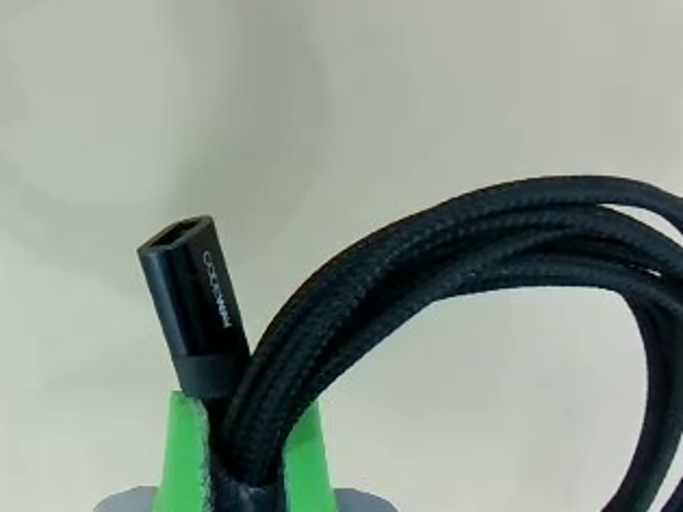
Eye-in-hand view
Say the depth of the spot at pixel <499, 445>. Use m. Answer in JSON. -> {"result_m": 0.310}
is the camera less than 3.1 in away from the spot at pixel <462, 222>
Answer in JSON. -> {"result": false}
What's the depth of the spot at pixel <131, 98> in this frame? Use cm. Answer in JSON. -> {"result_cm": 24.1}
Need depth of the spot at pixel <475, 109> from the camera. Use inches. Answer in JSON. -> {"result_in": 10.4}
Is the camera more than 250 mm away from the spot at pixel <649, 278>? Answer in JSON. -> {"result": false}
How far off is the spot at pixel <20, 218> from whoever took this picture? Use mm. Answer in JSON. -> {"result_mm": 246}
